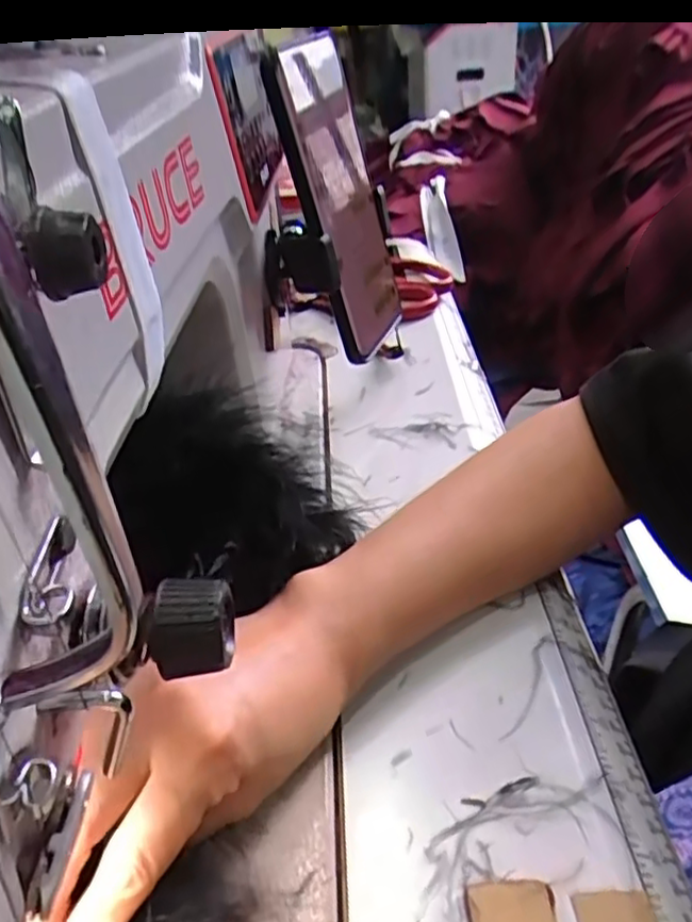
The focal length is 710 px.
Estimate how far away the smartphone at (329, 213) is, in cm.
38.9
